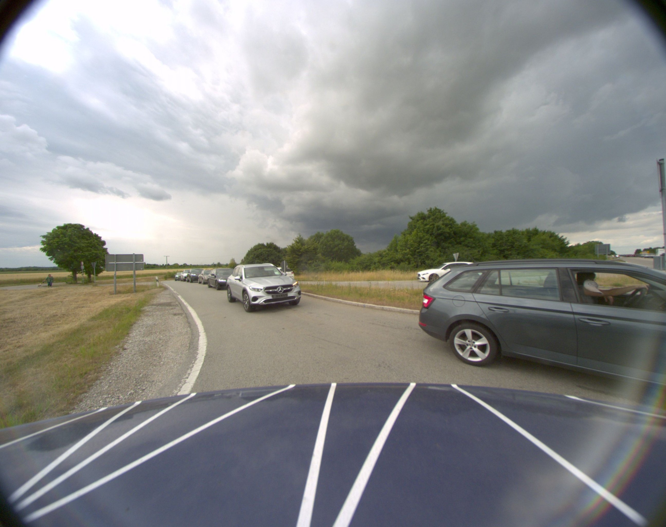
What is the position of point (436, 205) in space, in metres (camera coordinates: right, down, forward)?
(15.54, -9.21, 35.58)

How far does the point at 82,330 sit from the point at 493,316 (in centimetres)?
1052

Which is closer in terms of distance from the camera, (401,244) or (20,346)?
(20,346)

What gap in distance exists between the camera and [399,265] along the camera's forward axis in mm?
31005

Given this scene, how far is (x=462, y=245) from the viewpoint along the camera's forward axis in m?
33.1

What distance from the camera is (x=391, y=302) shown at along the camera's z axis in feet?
26.7

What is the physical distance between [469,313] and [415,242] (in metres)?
31.8

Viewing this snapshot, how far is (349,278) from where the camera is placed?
2462 centimetres

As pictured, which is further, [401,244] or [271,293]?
[401,244]

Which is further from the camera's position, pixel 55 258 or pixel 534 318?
pixel 55 258

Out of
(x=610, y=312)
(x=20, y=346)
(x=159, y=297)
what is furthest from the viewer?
(x=159, y=297)

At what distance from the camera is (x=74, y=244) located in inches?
1208

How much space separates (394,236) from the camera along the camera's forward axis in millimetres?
34905

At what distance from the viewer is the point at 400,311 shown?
685cm

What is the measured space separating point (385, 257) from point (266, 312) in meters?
27.5

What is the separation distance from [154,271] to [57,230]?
40220 mm

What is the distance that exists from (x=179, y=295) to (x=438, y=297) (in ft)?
51.3

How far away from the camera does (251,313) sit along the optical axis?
7635 millimetres

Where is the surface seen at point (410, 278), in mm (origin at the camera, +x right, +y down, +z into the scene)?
(7350, 1159, 22561)

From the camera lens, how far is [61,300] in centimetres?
1503

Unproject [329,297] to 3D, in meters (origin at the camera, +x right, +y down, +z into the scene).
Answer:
(-0.20, 1.30, 9.75)

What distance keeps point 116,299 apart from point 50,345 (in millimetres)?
11676

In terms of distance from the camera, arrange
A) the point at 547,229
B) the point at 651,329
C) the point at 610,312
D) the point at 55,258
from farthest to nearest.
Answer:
the point at 547,229 > the point at 55,258 > the point at 610,312 > the point at 651,329
